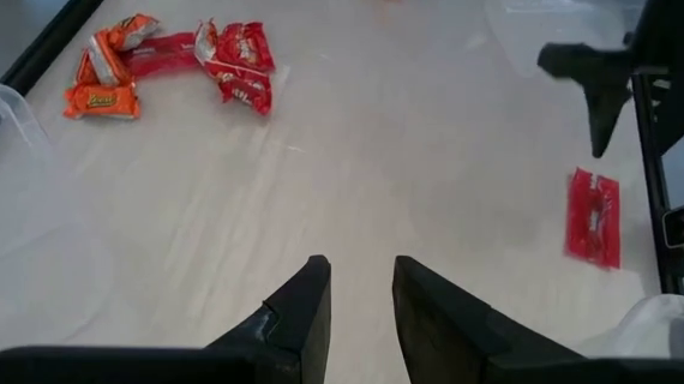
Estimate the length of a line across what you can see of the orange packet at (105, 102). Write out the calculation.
True span ≈ 7.5 cm
Endpoints: (67, 102), (137, 102)
Apparent span = 137 − 67 = 70 px
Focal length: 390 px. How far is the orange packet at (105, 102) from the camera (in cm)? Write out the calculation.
Depth = focal length × true span ÷ apparent span = 390 × 7.5 ÷ 70 = 41.8 cm
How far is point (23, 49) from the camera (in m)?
0.438
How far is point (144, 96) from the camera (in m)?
0.444
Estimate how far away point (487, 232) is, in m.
0.413
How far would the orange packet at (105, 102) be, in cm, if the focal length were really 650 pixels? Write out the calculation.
Depth = focal length × true span ÷ apparent span = 650 × 7.5 ÷ 70 = 69.6 cm
